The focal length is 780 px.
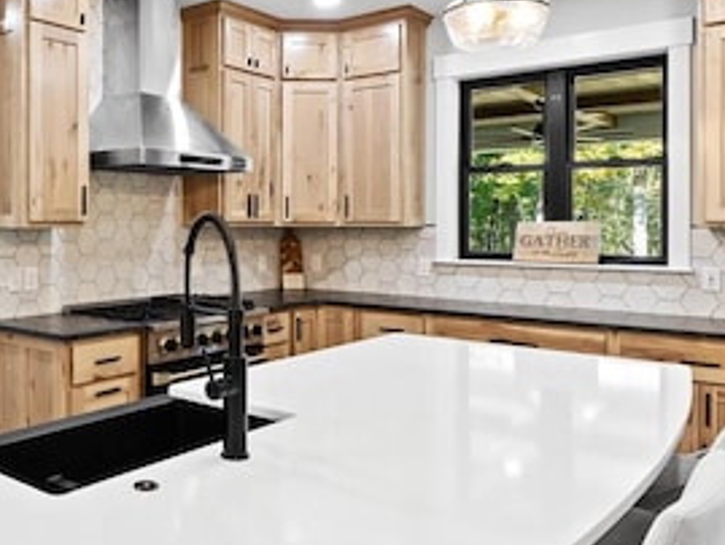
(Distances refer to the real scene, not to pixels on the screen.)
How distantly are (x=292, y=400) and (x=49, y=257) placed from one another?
2306 millimetres

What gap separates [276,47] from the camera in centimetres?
512

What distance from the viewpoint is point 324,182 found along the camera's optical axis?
17.2 feet

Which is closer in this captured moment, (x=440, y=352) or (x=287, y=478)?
(x=287, y=478)

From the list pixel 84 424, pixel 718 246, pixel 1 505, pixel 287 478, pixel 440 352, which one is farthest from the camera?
pixel 718 246

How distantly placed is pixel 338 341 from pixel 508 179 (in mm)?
1478

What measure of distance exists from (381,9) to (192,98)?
52.8 inches

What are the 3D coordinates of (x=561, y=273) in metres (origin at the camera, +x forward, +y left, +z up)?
(5.07, -1.11, 0.01)

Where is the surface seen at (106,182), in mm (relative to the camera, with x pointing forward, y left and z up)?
(4310, 1488, 524)

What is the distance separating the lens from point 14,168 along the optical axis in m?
3.39

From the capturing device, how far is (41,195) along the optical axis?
3.45m

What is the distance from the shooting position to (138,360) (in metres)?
3.64

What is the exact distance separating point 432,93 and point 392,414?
3617 mm

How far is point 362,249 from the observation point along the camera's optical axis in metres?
5.61

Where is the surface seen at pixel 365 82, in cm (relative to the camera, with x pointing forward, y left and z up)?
(521, 2, 125)

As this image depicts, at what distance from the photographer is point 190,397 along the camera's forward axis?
2.07 metres

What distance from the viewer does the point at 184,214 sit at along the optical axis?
4.81m

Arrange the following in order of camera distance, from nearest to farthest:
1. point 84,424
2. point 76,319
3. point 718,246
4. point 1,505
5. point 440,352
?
point 1,505, point 84,424, point 440,352, point 76,319, point 718,246

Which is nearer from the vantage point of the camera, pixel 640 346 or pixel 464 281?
pixel 640 346

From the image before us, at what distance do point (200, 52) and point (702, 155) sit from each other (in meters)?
2.74

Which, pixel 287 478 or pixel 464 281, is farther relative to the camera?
pixel 464 281

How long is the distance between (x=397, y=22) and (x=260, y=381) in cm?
336

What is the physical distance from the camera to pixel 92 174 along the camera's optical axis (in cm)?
423
